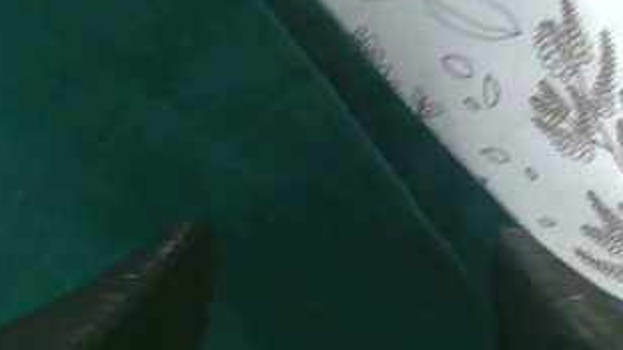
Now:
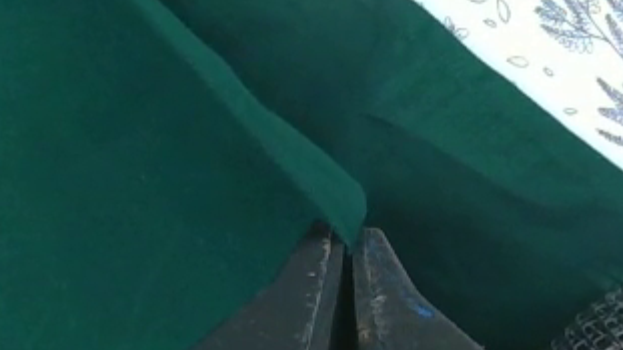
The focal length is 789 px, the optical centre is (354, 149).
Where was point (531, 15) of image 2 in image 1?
[525, 104]
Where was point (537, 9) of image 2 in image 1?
[534, 98]
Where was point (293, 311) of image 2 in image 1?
on the gripper
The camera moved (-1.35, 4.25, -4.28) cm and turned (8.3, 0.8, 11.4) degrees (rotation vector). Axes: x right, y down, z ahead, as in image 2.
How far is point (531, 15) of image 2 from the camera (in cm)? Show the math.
In image 1: (525, 104)
Lens distortion: small
Without the rotation = (525, 104) rotated by (-8.3, -0.8, -11.4) degrees = (513, 186)
Shift in y = 186 - 15 = 171 px
Pixels from centre = 186 - 149 = 37 px
Depth = (focal length * move down - pixels from centre * move ahead) / shift = (789 * 4.25 - 37 * (-4.28)) / 171 = (3353.25 - (-158.36)) / 171 = 3511.61 / 171 = 20.5 cm
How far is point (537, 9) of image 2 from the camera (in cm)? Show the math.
In image 1: (534, 98)
Lens distortion: small
Without the rotation = (534, 98) rotated by (-8.3, -0.8, -11.4) degrees = (520, 178)
Shift in y = 178 - 9 = 169 px
Pixels from centre = 178 - 149 = 29 px
Depth = (focal length * move down - pixels from centre * move ahead) / shift = (789 * 4.25 - 29 * (-4.28)) / 169 = (3353.25 - (-124.12)) / 169 = 3477.37 / 169 = 20.6 cm
